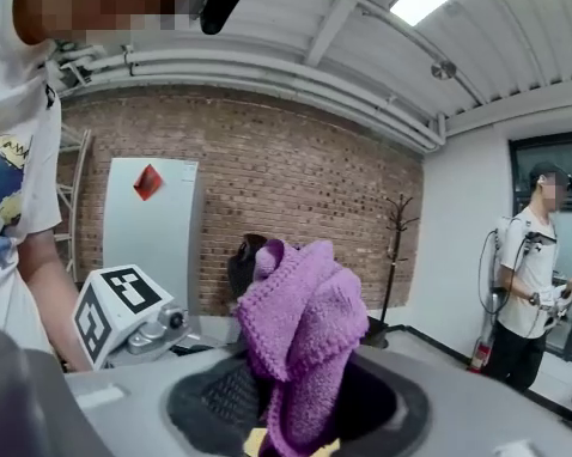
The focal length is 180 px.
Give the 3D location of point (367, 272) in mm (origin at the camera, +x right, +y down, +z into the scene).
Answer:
(933, 484, 1887)

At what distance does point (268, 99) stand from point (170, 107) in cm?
91.2

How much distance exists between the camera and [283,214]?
164.3 cm

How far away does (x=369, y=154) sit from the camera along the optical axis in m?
1.889

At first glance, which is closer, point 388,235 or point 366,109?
point 366,109

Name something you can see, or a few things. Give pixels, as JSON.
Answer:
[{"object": "cloth", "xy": [300, 336]}]

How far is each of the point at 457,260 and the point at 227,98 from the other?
293.3cm

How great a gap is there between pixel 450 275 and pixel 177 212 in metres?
2.645

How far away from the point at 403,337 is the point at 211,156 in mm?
2949

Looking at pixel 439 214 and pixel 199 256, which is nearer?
pixel 199 256

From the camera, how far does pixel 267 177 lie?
1.607m

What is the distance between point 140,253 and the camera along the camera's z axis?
2.697ft

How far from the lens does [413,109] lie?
5.780 ft

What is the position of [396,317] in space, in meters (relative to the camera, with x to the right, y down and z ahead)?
(1.500, 1.182, 1.998)

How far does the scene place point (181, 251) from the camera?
890 mm

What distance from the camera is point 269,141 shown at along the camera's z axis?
161.4cm

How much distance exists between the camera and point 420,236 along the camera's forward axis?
208.6cm

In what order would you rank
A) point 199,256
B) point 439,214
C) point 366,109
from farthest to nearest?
point 439,214, point 366,109, point 199,256
